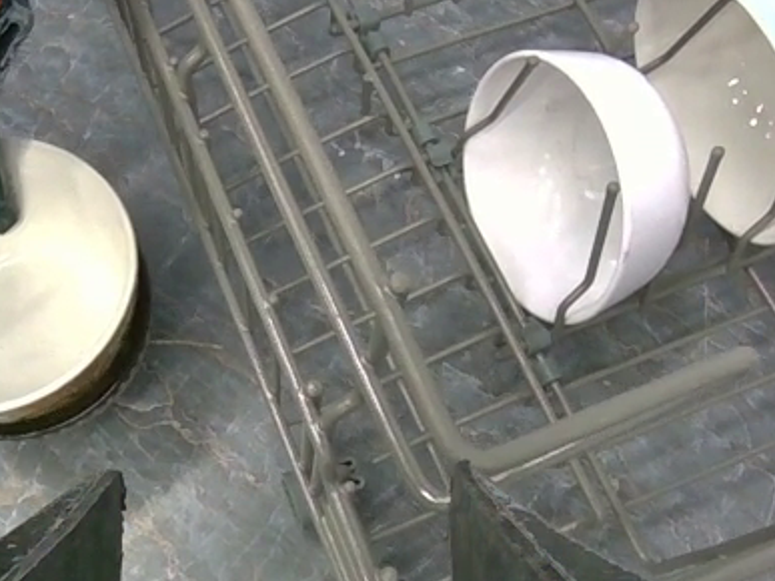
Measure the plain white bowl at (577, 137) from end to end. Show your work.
Real span ≈ 10.4 cm
Edge pixels: (516, 55), (634, 291)
Span in the image = √((634 − 516)² + (291 − 55)²) = 264 px
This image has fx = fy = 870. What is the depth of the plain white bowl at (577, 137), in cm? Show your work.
Depth = focal length × real span / span in the image = 870 × 10.4 / 264 = 34.3 cm
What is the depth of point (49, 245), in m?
0.37
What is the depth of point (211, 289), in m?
0.42
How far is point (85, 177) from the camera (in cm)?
33.8
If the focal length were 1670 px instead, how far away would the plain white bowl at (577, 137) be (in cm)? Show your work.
Depth = focal length × real span / span in the image = 1670 × 10.4 / 264 = 65.8 cm
